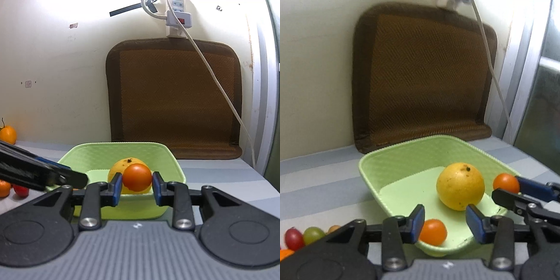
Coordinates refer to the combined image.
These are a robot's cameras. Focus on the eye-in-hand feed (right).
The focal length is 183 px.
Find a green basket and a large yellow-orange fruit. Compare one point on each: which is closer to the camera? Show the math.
Green basket: pixel (399, 157), depth ≈ 26.3 cm
Large yellow-orange fruit: pixel (460, 185), depth ≈ 20.9 cm
Compare the depths: 20.9 < 26.3
Answer: large yellow-orange fruit
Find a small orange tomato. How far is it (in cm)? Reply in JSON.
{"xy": [432, 231], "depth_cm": 15.7}
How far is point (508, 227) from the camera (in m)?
0.091
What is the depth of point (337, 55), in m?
0.243
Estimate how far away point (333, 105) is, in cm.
29.4
